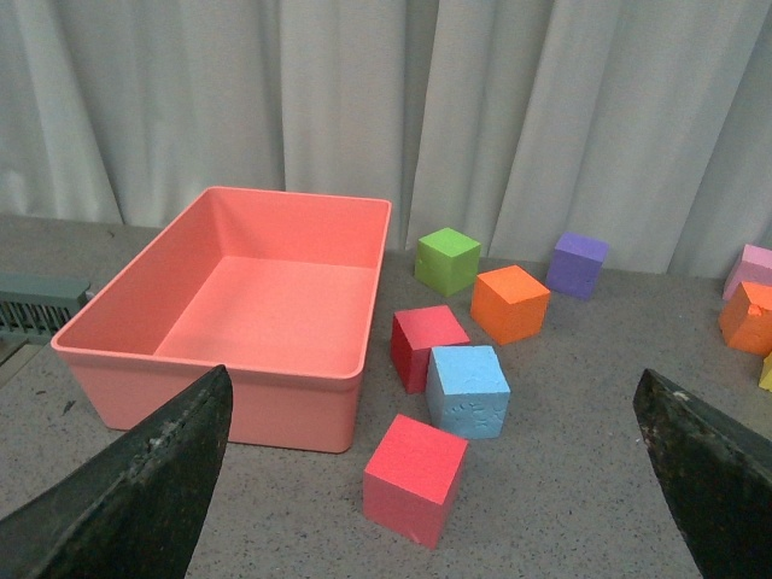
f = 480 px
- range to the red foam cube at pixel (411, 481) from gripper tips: 25.3cm
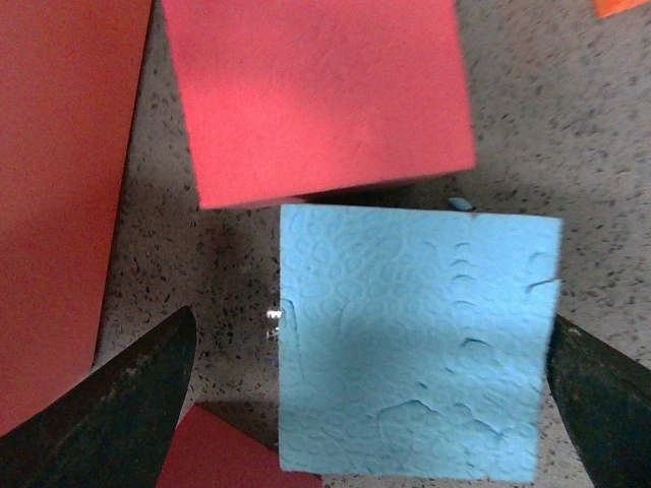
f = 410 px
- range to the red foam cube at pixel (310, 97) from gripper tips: 5.5cm
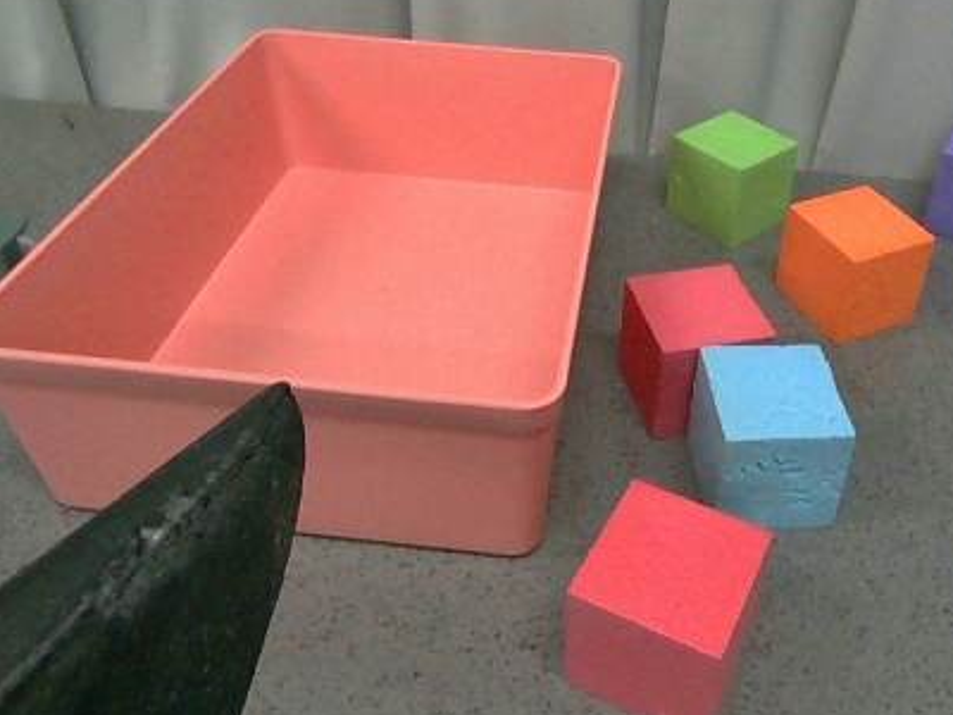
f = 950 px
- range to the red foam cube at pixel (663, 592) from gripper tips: 25.8cm
